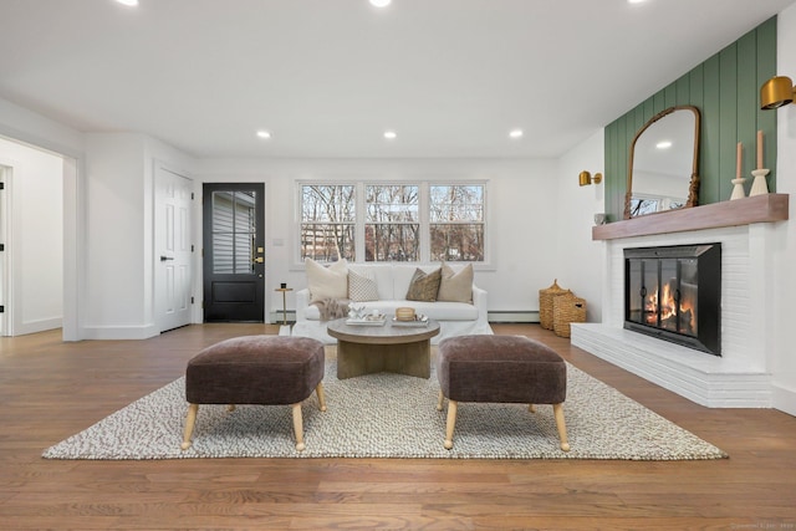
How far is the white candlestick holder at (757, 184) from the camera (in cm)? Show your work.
Edges: (759, 168), (759, 195)
True span ≈ 17.1 cm
Span in pixels = 195 - 168 = 27 px
Focal length ≈ 360 px
Depth = focal length * true span / span in pixels = 360 * 17.1 / 27 = 228.0 cm
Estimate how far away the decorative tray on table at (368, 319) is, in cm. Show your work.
Edges: (345, 320), (386, 320)
True span ≈ 34.1 cm
Span in pixels = 386 - 345 = 41 px
Depth = focal length * true span / span in pixels = 360 * 34.1 / 41 = 299.4 cm
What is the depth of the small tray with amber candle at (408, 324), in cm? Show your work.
Edges: (391, 322), (428, 321)
True span ≈ 30.7 cm
Span in pixels = sqrt((428 - 391)^2 + (322 - 321)^2) = 37 px
Depth = focal length * true span / span in pixels = 360 * 30.7 / 37 = 298.7 cm
